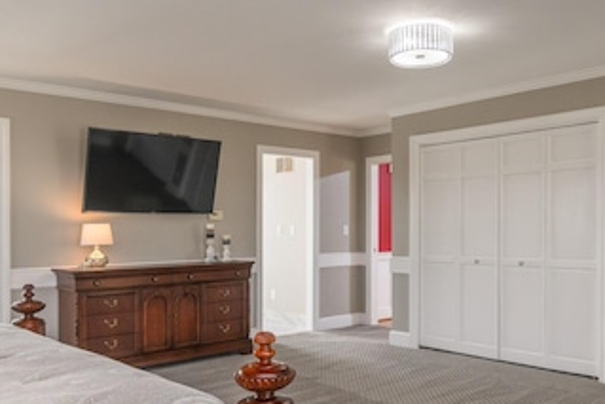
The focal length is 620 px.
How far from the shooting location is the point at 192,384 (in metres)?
4.77

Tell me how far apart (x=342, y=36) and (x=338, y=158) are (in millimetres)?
3595

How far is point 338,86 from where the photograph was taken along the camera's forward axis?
523 centimetres

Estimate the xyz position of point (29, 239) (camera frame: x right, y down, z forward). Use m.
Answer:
(-2.23, 0.32, 5.31)

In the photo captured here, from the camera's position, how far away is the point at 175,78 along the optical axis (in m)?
5.16

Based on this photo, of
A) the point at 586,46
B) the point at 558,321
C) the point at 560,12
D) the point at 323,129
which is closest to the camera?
the point at 560,12

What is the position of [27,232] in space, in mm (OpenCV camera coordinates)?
(-2243, 253, 5302)

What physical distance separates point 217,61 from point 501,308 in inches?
124

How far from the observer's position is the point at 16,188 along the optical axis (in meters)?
5.25

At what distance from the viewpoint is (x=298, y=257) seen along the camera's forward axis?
7511 millimetres

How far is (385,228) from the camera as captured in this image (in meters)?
7.90

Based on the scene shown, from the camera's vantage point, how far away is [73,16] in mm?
3658

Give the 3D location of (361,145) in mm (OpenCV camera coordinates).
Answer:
(738, -697, 7616)

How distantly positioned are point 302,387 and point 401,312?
1932mm

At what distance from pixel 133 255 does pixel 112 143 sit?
107 cm

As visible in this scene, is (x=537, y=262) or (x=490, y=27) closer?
(x=490, y=27)

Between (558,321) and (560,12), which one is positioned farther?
(558,321)

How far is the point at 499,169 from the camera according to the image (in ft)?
17.5

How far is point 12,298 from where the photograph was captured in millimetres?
5172

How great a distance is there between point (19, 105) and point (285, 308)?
12.5 ft

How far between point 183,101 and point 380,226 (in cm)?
304

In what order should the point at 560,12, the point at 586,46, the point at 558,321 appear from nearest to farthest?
the point at 560,12
the point at 586,46
the point at 558,321

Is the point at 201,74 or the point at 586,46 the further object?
the point at 201,74
